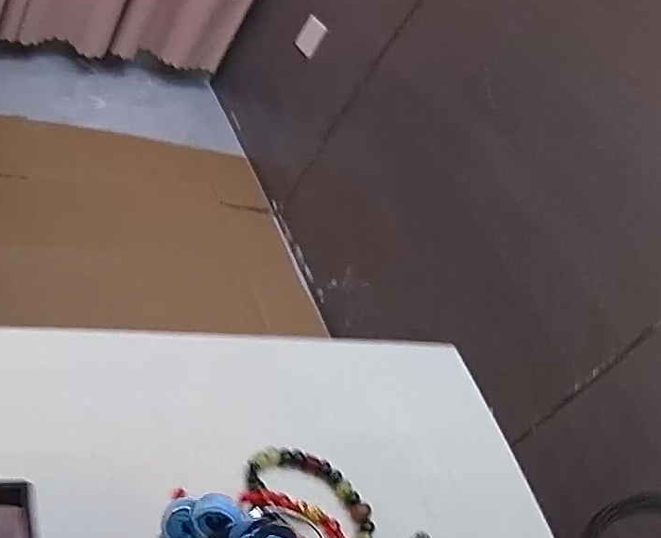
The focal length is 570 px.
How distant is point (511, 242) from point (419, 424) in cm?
54.2

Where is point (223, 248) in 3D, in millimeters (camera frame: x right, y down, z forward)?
(-214, -45, 1154)

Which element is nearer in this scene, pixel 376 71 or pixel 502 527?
pixel 502 527

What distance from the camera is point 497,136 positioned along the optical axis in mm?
876

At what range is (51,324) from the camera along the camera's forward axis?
2.634 feet

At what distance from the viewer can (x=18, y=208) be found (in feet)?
3.109

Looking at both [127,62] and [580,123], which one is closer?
[580,123]

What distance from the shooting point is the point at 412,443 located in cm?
33.5

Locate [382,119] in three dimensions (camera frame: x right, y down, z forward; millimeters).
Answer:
(104, -295, 1095)

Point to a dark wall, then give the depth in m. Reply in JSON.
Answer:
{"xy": [633, 139], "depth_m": 0.692}

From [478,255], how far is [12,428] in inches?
30.14

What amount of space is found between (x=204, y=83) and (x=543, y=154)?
1239mm

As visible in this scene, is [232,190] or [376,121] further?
[232,190]

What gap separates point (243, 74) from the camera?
1.575 metres

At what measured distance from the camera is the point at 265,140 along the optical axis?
1434mm

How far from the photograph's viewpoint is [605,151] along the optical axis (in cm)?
72.4

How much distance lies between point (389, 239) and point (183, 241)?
1.305 feet

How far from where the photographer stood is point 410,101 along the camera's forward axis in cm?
104.3
